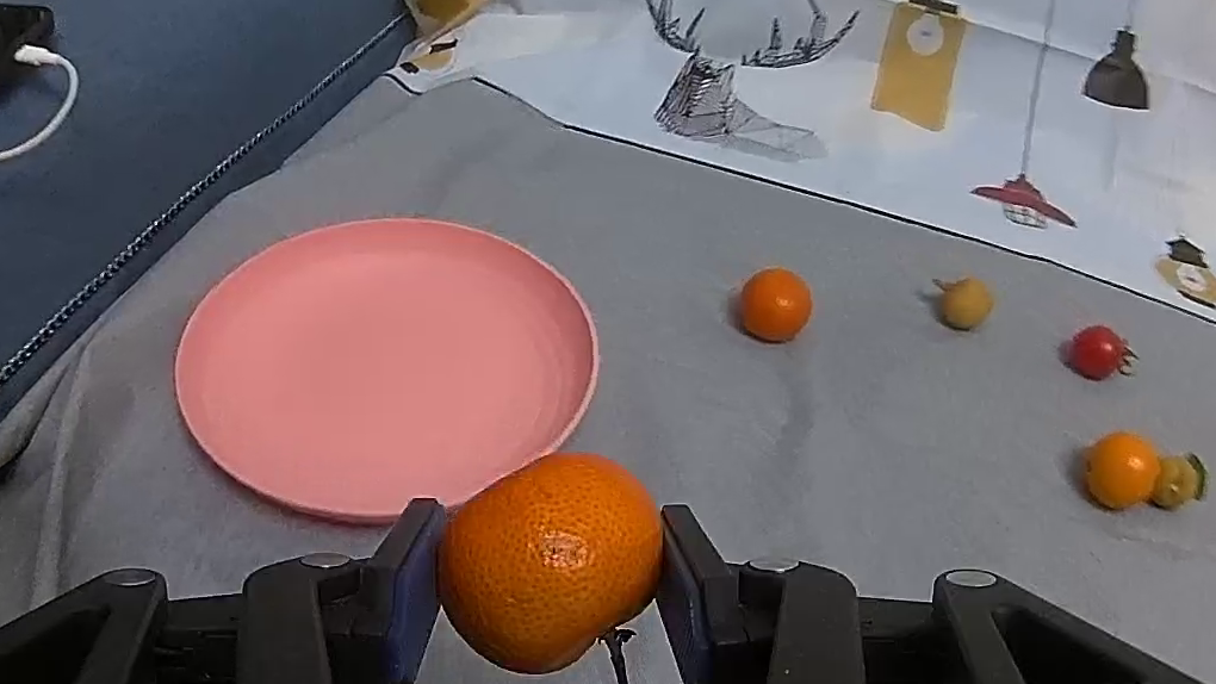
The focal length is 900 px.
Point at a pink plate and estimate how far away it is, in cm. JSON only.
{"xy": [365, 368], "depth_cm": 42.8}
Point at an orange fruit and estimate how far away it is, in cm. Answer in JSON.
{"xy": [550, 557], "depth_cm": 11.8}
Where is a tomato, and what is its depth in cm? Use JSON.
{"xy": [1099, 352], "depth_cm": 44.0}
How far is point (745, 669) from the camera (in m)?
0.095
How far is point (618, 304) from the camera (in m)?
0.488
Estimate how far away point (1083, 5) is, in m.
0.589
